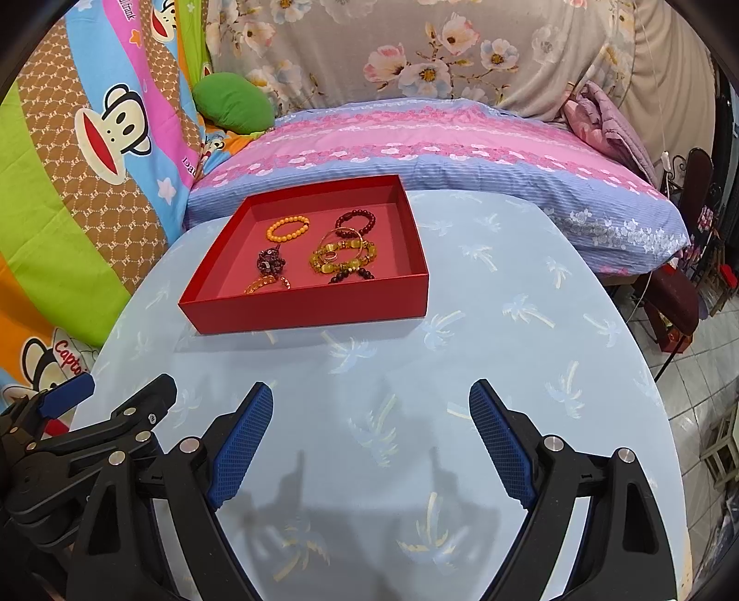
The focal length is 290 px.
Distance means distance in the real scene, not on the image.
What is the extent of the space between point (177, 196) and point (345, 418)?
1.868 feet

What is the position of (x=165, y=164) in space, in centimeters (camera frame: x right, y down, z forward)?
(-43.4, -30.9, 42.7)

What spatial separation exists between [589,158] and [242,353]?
99.1 centimetres

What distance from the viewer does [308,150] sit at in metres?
0.587

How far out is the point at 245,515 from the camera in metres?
0.153

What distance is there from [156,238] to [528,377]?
0.594m

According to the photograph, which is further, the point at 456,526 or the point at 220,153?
the point at 220,153

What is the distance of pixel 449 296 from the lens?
278mm

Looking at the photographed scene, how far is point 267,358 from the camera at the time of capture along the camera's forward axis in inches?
9.78

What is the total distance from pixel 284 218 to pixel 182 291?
196mm

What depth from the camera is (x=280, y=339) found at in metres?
0.262

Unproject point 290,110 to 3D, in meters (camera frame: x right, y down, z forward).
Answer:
(-0.354, -0.883, 1.003)

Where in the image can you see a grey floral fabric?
(416, 46)

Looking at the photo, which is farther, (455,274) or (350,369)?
(455,274)

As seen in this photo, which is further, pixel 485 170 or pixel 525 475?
pixel 485 170

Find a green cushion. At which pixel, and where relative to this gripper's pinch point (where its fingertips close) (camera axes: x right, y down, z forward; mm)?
[233, 107], offset (-464, -725, 573)

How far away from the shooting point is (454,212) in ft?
1.278

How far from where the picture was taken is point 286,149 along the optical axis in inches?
24.43

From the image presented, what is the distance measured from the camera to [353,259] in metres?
0.322
